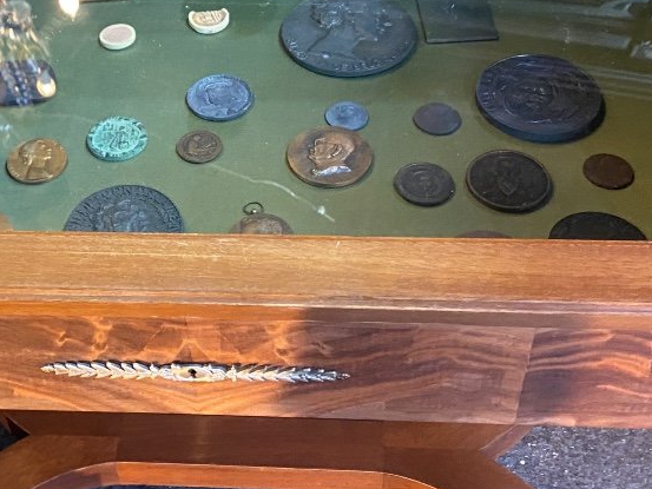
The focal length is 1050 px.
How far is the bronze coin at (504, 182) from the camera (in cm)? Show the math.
Opposite edges: (465, 183), (553, 183)
Real size: about 9.0 cm
Size in the image = 553 - 465 = 88 px
Distance = focal length * real size / size in the image = 1050 * 9.0 / 88 = 107.4 cm
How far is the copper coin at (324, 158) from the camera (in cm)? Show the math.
Opposite edges: (285, 158), (373, 158)
Real size: about 9.3 cm
Size in the image = 373 - 285 = 88 px
Distance = focal length * real size / size in the image = 1050 * 9.3 / 88 = 111.0 cm
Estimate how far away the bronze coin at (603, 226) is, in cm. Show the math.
Opposite edges: (548, 235), (646, 237)
Real size: about 9.1 cm
Size in the image = sqrt((646 - 548)^2 + (237 - 235)^2) = 98 px
Distance = focal length * real size / size in the image = 1050 * 9.1 / 98 = 97.5 cm
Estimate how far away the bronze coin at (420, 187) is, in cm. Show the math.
Opposite edges: (392, 184), (455, 184)
Real size: about 6.5 cm
Size in the image = 455 - 392 = 63 px
Distance = focal length * real size / size in the image = 1050 * 6.5 / 63 = 108.3 cm
